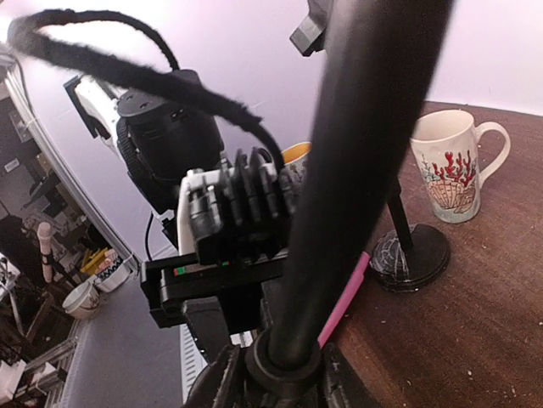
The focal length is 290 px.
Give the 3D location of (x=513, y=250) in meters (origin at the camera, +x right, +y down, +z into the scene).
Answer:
(0.291, 0.059, 0.265)

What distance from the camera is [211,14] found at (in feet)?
2.053

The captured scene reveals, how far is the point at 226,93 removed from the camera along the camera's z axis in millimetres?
708

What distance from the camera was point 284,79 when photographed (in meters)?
0.737

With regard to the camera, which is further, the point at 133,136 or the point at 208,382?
the point at 133,136

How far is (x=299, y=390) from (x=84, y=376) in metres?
0.651

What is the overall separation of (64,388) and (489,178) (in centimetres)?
94.8

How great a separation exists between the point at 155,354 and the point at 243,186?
0.482 meters

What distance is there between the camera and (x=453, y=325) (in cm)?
24.6

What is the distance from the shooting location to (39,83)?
0.545 metres

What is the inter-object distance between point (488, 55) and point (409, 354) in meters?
0.662

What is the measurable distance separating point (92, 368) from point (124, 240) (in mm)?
383

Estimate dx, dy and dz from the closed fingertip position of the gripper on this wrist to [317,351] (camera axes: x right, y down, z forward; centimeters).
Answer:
(1.0, -1.4, -2.1)

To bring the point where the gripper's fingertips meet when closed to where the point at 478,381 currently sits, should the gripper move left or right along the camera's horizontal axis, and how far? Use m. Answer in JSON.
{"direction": "right", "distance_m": 0.185}

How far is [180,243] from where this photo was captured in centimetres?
14.9

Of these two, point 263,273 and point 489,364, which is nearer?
point 263,273

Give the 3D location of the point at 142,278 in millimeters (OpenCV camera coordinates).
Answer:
(-71, 40, 138)

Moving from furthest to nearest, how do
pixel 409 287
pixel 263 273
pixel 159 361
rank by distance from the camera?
pixel 159 361 > pixel 409 287 > pixel 263 273

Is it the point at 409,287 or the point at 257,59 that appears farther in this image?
the point at 257,59

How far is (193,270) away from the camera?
0.143m

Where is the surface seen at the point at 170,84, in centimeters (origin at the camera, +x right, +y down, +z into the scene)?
(-2.9, -3.2, 7.0)

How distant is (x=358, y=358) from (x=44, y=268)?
928mm

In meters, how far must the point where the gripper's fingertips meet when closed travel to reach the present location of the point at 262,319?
0.045

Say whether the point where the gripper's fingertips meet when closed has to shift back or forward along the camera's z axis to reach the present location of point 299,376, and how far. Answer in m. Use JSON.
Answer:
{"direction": "back", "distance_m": 0.025}

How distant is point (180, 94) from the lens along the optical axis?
0.240 ft

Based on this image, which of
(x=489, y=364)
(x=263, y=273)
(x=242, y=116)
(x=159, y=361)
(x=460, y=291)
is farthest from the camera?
(x=159, y=361)

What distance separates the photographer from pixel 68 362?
1.703 ft
